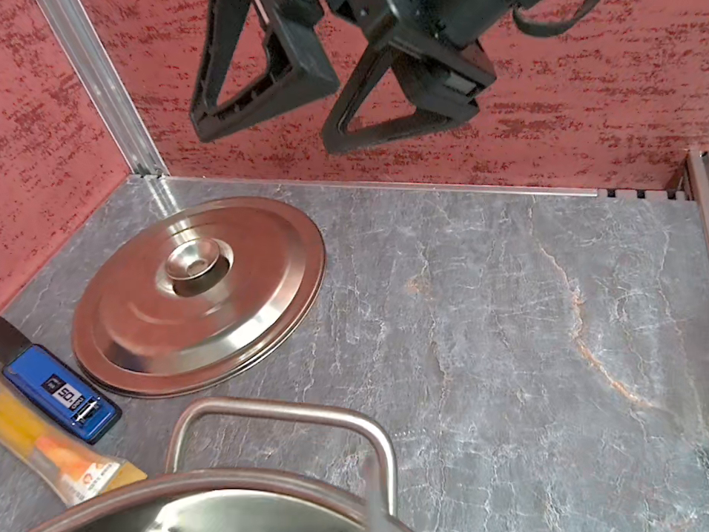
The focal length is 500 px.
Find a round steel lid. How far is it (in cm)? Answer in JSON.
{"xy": [202, 293], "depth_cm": 49.7}
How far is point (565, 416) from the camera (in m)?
0.372
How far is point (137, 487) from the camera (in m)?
0.198
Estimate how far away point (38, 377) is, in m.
0.416
